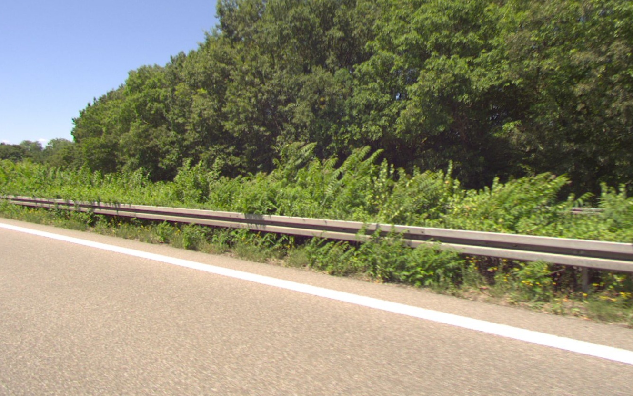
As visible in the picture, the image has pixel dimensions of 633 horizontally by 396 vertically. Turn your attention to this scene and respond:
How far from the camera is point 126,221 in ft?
44.2

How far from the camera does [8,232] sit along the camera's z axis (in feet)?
40.2

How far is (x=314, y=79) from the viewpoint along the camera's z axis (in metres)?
34.2

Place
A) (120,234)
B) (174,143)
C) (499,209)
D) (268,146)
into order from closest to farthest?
(499,209)
(120,234)
(268,146)
(174,143)

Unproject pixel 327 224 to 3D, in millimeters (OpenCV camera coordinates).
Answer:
(170, 412, 7755)

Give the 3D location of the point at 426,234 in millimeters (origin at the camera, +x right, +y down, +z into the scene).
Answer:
(1543, 499, 6754)

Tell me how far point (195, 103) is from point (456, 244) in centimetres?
4639

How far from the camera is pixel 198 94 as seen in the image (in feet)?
169

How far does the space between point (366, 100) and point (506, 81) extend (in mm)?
8942

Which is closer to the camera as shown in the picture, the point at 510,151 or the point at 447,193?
the point at 447,193

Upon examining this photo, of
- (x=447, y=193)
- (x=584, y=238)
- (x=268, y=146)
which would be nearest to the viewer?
(x=584, y=238)

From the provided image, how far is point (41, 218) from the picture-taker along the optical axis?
48.1 feet

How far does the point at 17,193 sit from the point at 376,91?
930 inches

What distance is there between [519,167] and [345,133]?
38.5 ft

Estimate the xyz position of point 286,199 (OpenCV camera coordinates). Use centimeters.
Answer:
(-56, 2, 887)

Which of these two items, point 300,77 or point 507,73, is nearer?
point 507,73

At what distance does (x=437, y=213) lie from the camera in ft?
24.9

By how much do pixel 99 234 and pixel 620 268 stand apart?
35.9ft

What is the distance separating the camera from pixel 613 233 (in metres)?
5.71

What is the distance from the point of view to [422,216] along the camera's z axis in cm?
673

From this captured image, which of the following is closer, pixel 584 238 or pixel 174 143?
pixel 584 238

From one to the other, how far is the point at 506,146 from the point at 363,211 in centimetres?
2606

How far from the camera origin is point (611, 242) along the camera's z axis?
204 inches
